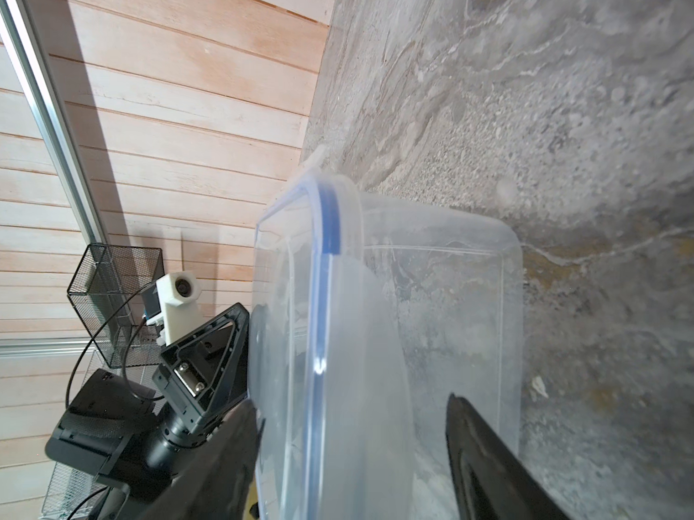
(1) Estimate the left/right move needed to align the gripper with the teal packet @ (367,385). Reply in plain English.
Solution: I can't tell, because I don't see any teal packet.
